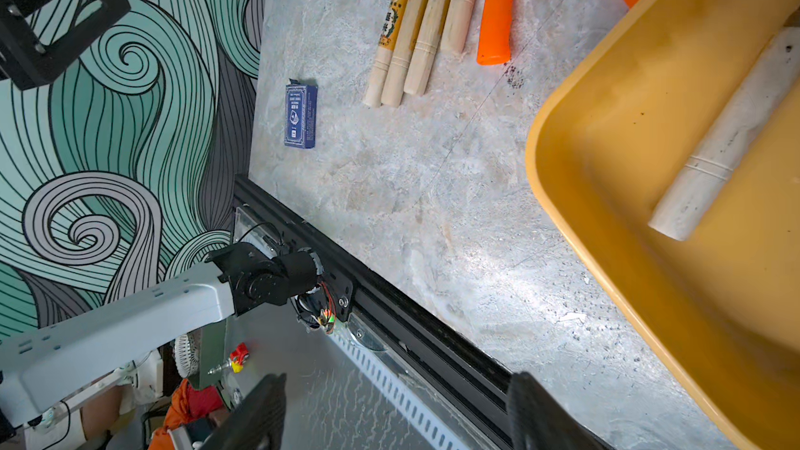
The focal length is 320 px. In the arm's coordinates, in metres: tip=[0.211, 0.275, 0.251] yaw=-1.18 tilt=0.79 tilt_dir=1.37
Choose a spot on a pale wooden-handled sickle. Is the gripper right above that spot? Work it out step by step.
Pale wooden-handled sickle: pixel (711, 166)
Where the gripper would land: (574, 255)
Gap right in the image ≈ 0.081 m
Gap up in the image ≈ 0.069 m
Image right, in the arm's axes = (cos(yaw), sin(yaw)) = (cos(-1.18), sin(-1.18)) = (0.381, -0.925)
Image up, in the arm's axes = (-sin(yaw), cos(yaw)) = (0.925, 0.381)
Move = gap right · image right + gap up · image up = 0.081 · (0.381, -0.925) + 0.069 · (0.925, 0.381) = (0.095, -0.049) m
New position = tip + move = (0.211, 0.275) + (0.095, -0.049) = (0.306, 0.226) m
Length of the move = √(0.095² + (-0.049)²) = 0.107 m
Lined up (within 0.02 m)? 0.107 ≥ 0.02, so no
